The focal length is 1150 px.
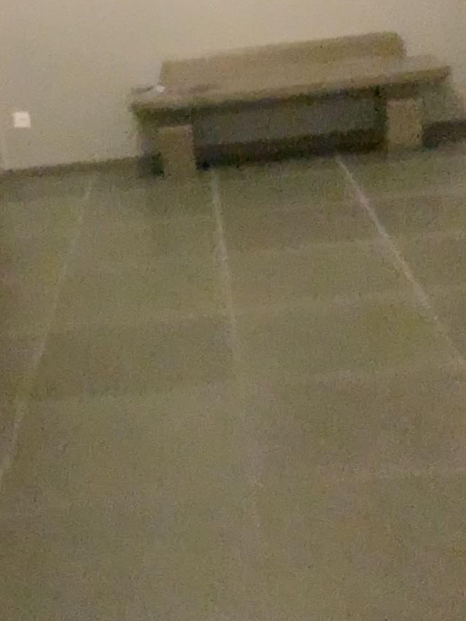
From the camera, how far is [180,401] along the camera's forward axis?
3504mm

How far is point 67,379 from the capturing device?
3.74m

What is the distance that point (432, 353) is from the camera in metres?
3.68

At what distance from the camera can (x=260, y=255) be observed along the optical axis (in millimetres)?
4784

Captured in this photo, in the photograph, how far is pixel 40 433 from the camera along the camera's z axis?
3367 millimetres

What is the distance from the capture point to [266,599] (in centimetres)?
248

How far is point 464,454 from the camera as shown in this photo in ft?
9.93

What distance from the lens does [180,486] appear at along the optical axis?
2997 mm
